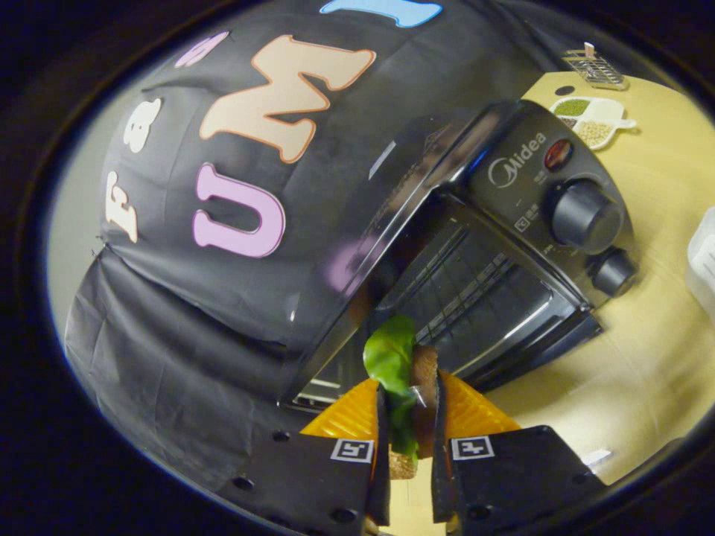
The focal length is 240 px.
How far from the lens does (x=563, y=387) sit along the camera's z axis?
0.423ft

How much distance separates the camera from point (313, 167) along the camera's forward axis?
0.50m

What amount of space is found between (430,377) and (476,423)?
4.5 centimetres

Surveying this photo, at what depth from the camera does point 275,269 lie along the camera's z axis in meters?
0.72

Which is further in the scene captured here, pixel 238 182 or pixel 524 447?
pixel 238 182

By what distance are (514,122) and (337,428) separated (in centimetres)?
16.1

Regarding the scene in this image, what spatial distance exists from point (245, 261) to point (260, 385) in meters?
0.51

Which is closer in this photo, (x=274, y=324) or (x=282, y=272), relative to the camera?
(x=282, y=272)

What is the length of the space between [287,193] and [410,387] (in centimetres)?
55.9

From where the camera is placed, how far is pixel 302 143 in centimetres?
46.1

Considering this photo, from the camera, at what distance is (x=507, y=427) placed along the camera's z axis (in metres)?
0.06

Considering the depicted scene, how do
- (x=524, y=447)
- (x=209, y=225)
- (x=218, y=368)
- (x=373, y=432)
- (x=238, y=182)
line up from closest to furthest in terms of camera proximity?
(x=524, y=447) < (x=373, y=432) < (x=238, y=182) < (x=209, y=225) < (x=218, y=368)

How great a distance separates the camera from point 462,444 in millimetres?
54

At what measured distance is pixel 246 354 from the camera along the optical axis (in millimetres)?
813

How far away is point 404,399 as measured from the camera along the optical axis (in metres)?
0.10

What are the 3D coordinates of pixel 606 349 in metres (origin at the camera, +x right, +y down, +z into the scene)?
(0.195, 0.076, 0.107)

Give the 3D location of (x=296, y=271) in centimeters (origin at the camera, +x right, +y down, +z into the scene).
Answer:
(-18.8, 1.0, 72.7)

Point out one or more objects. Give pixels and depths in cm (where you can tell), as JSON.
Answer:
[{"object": "sandwich", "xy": [406, 379], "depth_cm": 11.3}, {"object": "large knob", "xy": [585, 216]}, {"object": "smaller knob", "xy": [611, 273]}, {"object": "small wire rack", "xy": [595, 69]}, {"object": "pale wooden table", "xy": [672, 179]}, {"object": "black toaster oven", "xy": [517, 223]}]
